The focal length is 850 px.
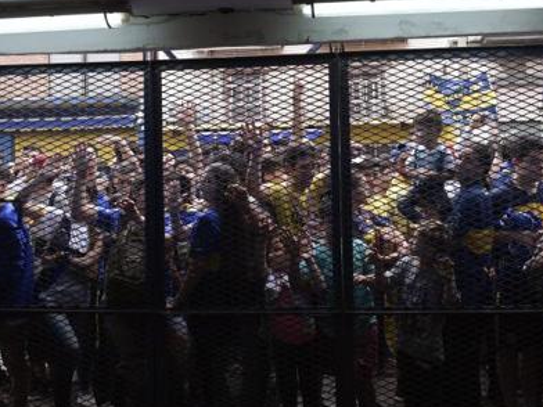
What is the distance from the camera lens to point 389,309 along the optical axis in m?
5.10

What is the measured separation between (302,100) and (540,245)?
1.66m

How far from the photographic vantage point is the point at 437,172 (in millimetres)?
5075

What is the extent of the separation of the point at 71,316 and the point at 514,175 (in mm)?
2912

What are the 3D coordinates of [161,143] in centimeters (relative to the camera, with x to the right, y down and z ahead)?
(-69, -38, 528)

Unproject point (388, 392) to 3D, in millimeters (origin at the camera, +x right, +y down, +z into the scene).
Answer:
(730, 1179, 5321)

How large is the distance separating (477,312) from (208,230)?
1.67 meters

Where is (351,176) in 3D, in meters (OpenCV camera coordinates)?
(0.48, -0.16, 5.13)

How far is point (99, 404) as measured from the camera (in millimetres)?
5509

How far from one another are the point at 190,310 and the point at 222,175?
86 centimetres

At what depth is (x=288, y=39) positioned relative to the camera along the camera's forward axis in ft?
16.6

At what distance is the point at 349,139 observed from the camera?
510 cm

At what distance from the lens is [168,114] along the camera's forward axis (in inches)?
208

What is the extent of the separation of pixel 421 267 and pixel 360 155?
768 mm

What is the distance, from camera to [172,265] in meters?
5.35

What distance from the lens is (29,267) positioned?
17.9ft

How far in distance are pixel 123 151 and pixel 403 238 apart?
1821 millimetres

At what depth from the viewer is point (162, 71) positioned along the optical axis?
524 centimetres
